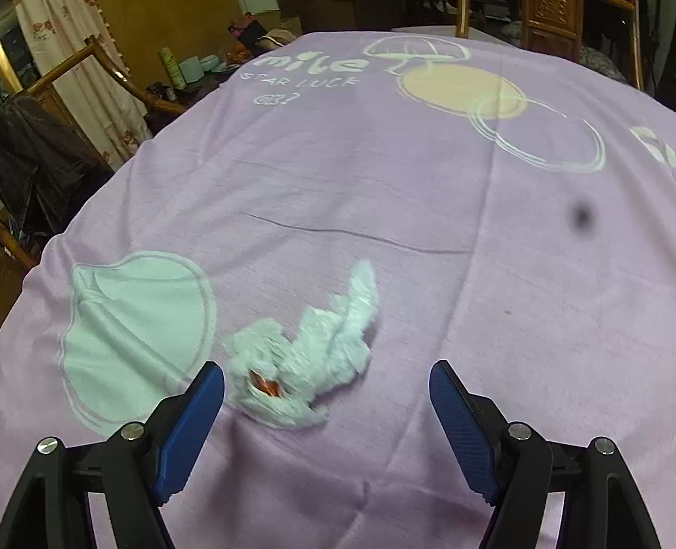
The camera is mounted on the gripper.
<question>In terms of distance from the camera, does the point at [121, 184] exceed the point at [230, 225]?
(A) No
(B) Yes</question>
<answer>(B)</answer>
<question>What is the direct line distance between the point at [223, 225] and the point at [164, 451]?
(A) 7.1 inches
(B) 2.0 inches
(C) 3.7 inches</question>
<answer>(A)</answer>
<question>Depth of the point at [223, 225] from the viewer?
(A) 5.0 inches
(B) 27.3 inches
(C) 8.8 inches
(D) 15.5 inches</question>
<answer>(C)</answer>
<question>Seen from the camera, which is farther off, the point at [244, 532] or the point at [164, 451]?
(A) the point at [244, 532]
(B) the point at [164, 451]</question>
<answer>(A)</answer>
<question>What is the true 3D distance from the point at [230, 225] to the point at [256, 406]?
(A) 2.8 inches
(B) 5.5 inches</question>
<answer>(B)</answer>
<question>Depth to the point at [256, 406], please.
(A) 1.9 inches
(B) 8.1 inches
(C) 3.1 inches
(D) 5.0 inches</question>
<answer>(D)</answer>
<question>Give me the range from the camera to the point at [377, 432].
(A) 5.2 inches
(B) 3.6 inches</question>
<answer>(A)</answer>
